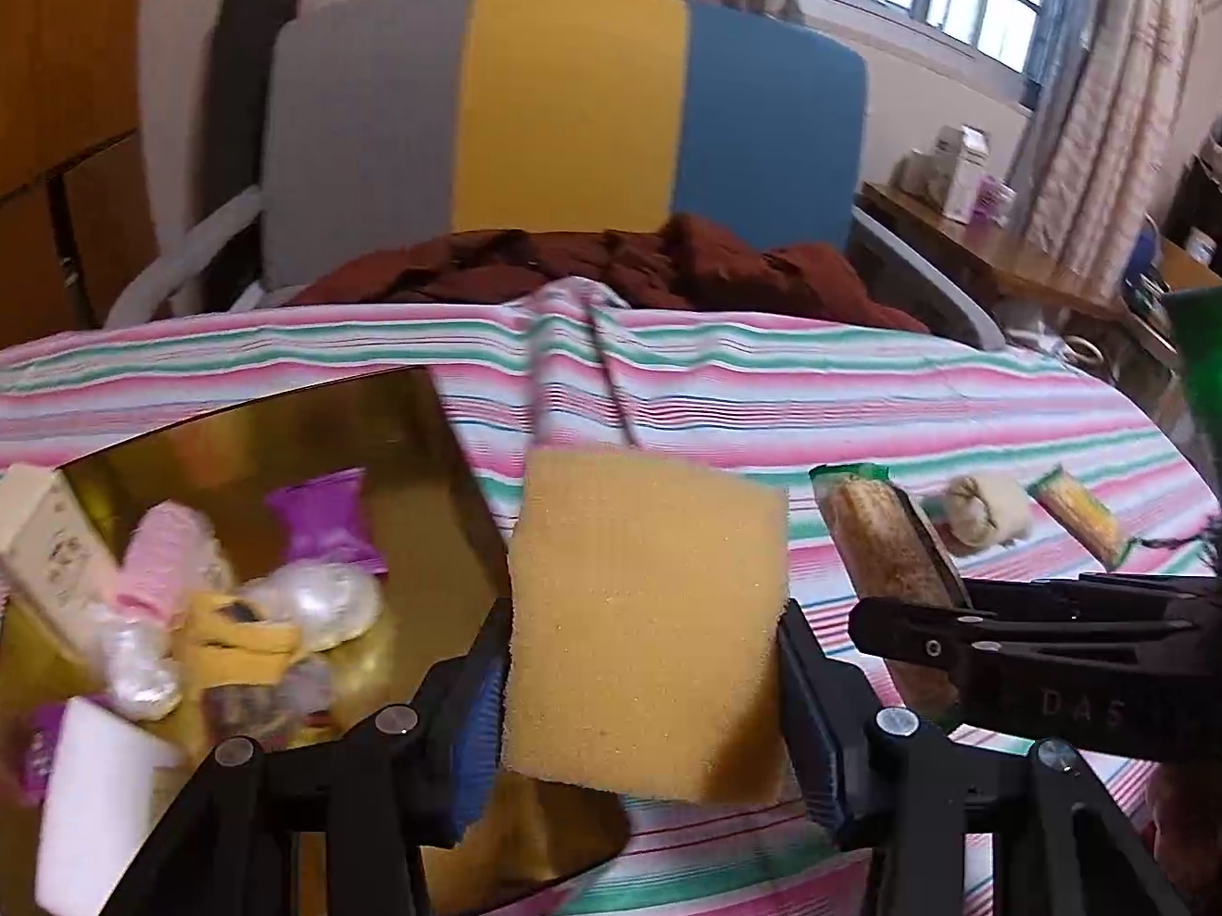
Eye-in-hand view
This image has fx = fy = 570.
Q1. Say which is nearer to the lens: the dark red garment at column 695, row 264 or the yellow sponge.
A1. The yellow sponge, I think.

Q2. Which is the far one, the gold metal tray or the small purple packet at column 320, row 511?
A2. My answer is the small purple packet.

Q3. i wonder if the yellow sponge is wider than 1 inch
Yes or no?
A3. yes

